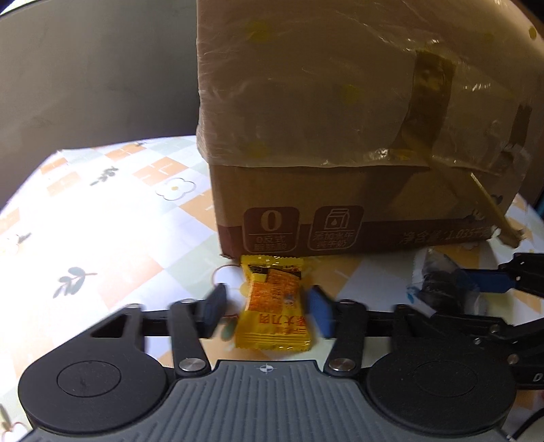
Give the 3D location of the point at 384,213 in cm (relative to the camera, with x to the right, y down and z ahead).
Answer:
(7.7, -1.0, 15.9)

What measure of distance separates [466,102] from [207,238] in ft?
0.682

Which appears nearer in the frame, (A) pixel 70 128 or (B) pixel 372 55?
(B) pixel 372 55

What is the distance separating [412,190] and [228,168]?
0.376 ft

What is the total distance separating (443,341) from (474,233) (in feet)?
0.616

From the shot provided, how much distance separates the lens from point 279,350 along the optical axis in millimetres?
138

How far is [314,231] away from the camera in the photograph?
0.166 m

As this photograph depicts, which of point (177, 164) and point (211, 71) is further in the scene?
point (177, 164)

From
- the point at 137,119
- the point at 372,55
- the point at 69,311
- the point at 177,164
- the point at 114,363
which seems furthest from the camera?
the point at 137,119

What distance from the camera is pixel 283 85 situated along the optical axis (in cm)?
10.1

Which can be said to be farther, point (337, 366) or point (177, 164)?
point (177, 164)

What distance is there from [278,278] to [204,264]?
58 mm

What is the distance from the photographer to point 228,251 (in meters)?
0.176

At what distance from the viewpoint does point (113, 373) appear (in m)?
0.051

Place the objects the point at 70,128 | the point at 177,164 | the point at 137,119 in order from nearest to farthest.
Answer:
the point at 177,164 → the point at 70,128 → the point at 137,119

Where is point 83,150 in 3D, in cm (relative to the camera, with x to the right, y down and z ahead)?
(-31.5, -13.2, 33.7)

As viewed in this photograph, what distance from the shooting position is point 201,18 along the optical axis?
7.8 centimetres

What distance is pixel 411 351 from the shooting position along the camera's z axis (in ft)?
0.200

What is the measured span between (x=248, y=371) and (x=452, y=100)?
0.156 metres

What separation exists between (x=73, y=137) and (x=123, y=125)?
0.225 meters

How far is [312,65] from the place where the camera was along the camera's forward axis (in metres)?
0.093

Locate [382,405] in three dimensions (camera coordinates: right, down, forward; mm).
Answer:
(27, 41, 45)

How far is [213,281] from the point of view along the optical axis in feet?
0.570
